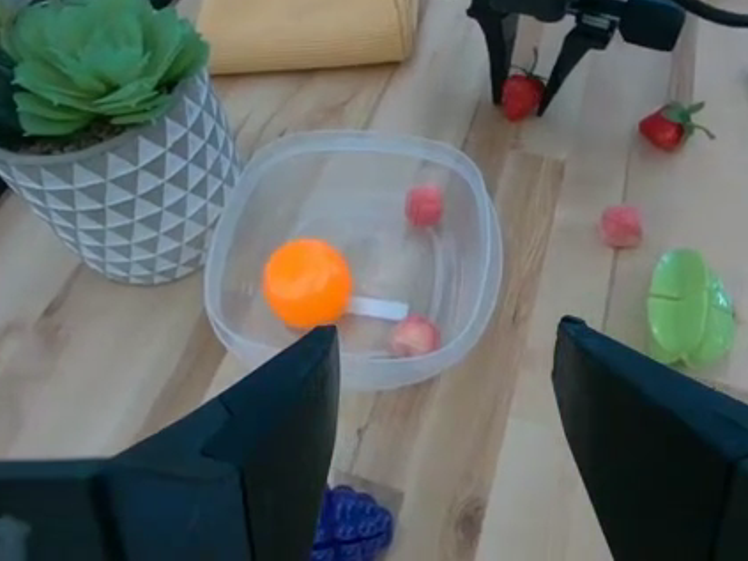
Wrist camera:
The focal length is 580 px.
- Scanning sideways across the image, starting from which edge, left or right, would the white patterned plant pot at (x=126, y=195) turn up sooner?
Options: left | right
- left
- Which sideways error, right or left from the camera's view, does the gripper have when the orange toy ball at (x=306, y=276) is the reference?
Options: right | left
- right
